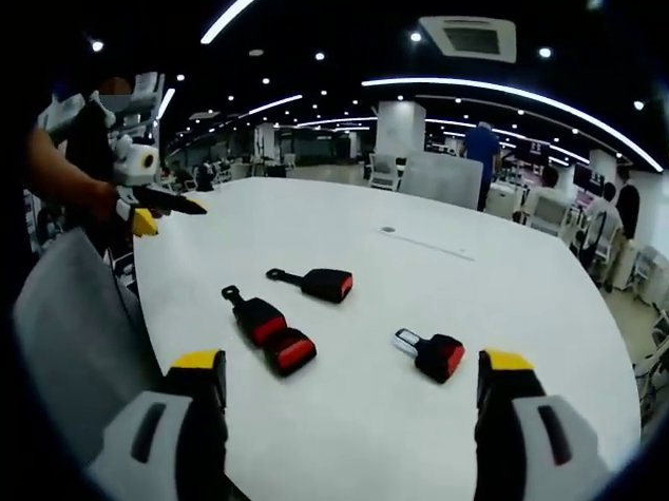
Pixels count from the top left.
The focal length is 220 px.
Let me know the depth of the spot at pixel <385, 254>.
around 47 centimetres

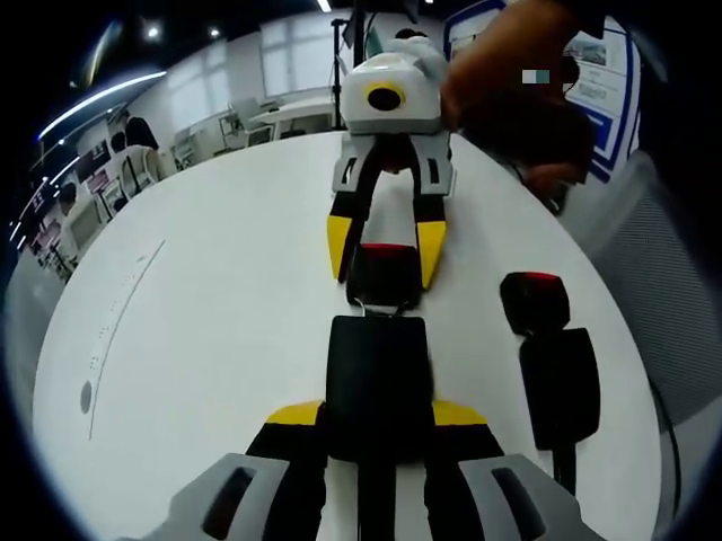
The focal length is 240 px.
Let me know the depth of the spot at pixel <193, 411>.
around 11 centimetres

